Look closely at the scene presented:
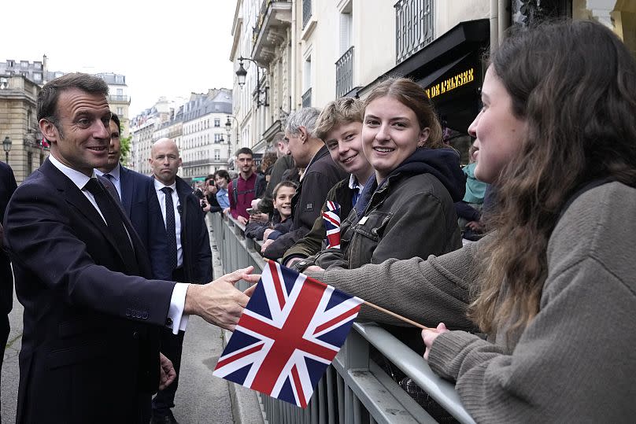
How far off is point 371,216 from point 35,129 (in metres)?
66.4

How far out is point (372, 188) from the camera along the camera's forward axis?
2.88 meters

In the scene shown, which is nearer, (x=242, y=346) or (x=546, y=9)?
(x=242, y=346)

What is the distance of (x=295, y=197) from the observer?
14.5ft

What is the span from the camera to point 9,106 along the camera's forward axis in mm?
56750

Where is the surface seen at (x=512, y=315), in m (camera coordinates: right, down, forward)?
(0.40, 0.21, 1.24)

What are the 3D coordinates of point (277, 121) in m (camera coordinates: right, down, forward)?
(-1.49, -3.33, 22.38)

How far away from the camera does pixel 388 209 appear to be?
2.33 metres

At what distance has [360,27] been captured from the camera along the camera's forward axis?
41.2 ft

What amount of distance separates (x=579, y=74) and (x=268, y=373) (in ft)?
3.95

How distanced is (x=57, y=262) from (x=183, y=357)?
425cm

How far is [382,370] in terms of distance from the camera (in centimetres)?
186

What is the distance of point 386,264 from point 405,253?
205 mm

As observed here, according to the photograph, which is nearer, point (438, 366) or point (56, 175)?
point (438, 366)

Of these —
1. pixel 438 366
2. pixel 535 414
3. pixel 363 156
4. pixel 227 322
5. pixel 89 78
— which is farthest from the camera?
pixel 363 156

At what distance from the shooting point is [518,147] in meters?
1.33

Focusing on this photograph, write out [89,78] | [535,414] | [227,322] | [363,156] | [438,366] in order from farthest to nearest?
1. [363,156]
2. [89,78]
3. [227,322]
4. [438,366]
5. [535,414]

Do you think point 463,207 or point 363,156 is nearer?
point 363,156

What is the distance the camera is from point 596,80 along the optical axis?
1.19m

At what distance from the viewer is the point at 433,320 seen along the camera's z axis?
1.86m

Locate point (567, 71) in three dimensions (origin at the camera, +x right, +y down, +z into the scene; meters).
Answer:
(0.50, -0.28, 1.22)

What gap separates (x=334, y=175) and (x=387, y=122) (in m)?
1.25

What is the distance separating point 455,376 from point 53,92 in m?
2.15
